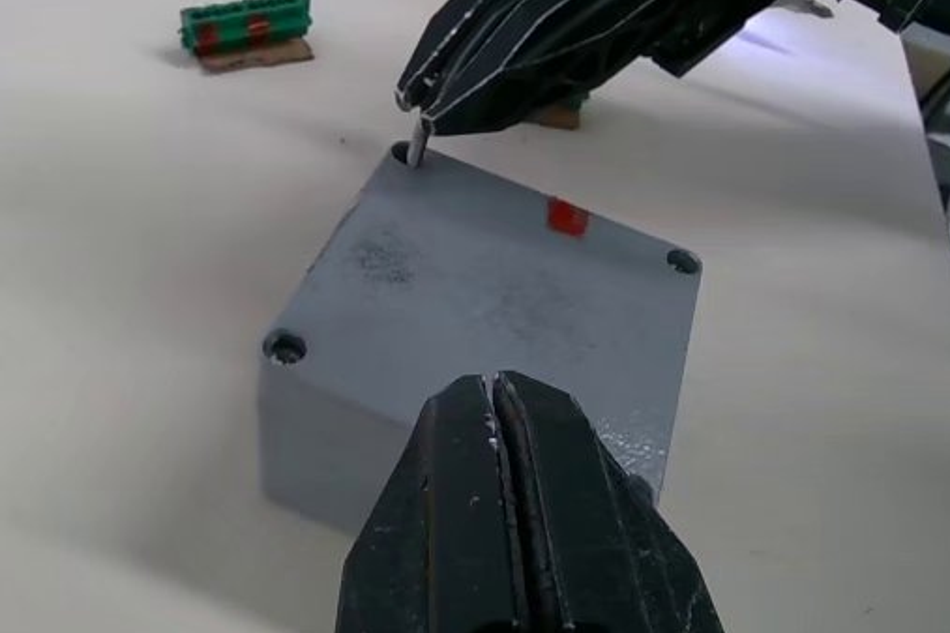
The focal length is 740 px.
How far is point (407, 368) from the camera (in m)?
0.137
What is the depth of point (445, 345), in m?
0.142
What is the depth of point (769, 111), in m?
0.329
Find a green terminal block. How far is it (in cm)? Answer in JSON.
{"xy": [280, 17], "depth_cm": 25.1}
